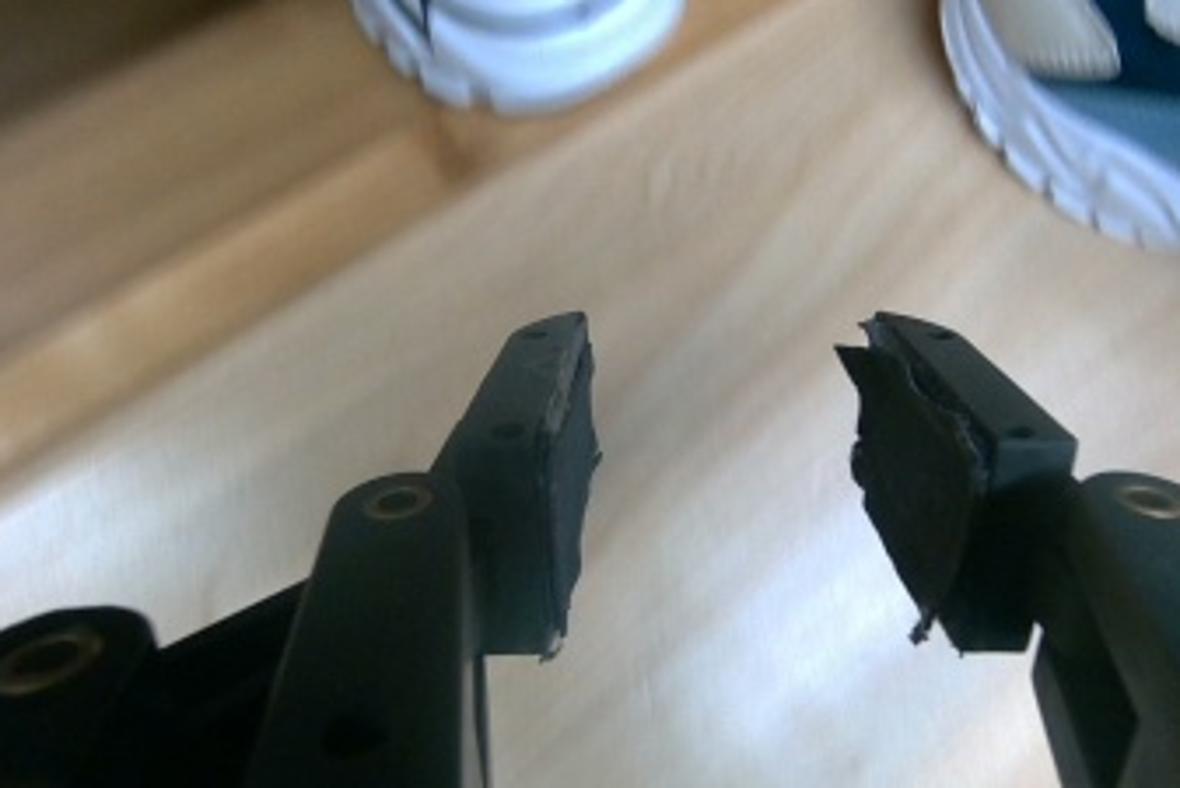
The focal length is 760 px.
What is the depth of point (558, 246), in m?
0.208
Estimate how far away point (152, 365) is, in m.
0.183
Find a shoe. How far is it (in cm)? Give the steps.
Pixel: (516, 43)
Opposite edges: (386, 45), (660, 45)
Apparent span = 660 - 386 = 274 px
Physical span ≈ 7.0 cm
Depth = focal length * physical span / apparent span = 760 * 7.0 / 274 = 19.4 cm
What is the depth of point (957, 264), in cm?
22.5
